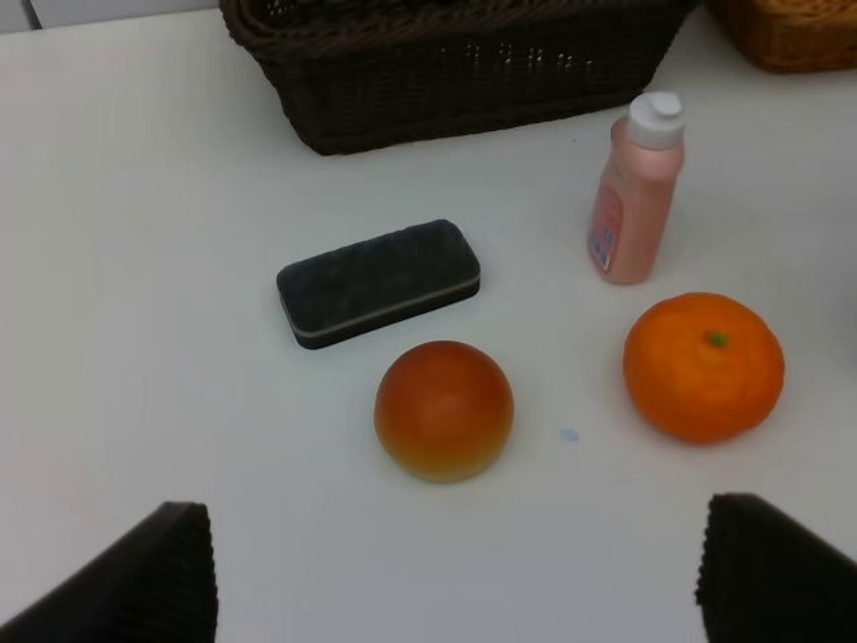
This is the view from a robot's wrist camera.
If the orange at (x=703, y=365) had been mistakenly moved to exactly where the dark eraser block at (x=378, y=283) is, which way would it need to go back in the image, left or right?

Right

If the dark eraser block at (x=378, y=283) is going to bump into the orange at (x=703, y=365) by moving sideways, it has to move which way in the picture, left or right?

Right

